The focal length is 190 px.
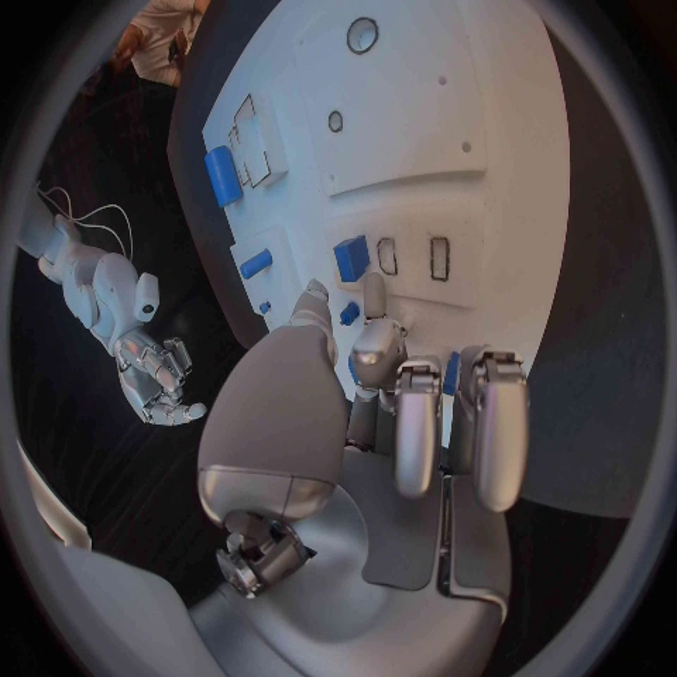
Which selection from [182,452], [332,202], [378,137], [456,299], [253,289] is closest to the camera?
[378,137]

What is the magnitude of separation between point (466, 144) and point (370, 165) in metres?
0.060

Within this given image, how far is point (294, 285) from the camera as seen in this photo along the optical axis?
21.6 centimetres

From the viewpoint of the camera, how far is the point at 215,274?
39.5cm

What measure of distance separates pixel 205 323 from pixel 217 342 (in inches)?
4.48

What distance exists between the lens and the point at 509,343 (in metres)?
0.108

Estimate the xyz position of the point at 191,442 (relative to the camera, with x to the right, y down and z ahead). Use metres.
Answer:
(-0.744, 0.408, 0.725)

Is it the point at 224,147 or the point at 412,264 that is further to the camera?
the point at 224,147

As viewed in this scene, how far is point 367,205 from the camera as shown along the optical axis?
0.128 meters

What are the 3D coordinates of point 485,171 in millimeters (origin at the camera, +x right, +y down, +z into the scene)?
(79, -74, 73)

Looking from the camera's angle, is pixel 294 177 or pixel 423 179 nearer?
pixel 423 179

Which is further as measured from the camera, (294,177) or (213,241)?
(213,241)

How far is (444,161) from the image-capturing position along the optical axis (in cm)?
8.0

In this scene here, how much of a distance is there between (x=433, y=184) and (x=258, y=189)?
18.3 cm

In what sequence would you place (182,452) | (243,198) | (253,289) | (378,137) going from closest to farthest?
(378,137)
(243,198)
(253,289)
(182,452)

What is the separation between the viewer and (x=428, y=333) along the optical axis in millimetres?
152

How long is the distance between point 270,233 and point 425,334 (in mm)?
178

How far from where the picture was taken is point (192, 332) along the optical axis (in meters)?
0.762

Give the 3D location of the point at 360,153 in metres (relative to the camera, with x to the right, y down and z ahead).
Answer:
(0.012, -0.097, 0.104)

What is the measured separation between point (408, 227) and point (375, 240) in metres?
0.026

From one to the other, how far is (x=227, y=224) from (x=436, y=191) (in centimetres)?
29.8

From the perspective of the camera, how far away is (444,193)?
3.69 inches

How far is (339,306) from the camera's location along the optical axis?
202mm
